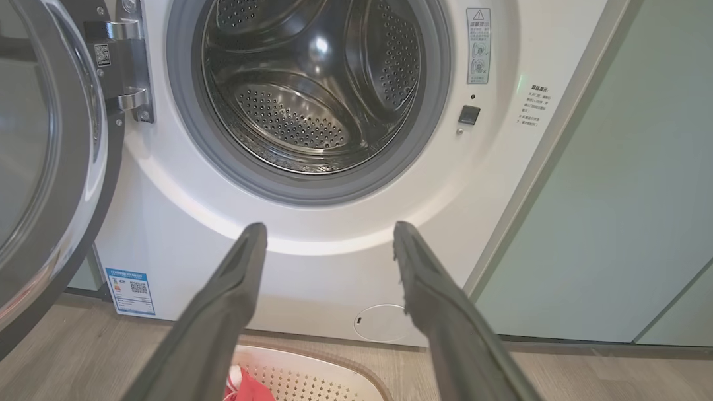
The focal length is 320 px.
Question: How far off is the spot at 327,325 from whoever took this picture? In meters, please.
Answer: The spot at 327,325 sits about 0.609 m away.

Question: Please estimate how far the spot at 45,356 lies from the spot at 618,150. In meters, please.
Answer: Roughly 0.952 m in a straight line.

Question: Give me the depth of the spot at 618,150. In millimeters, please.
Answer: About 443 mm from the camera.

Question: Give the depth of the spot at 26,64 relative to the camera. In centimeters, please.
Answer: 22.0 cm.

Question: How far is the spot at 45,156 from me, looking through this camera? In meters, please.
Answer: 0.275 m.

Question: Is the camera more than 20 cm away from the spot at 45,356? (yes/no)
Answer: Yes.

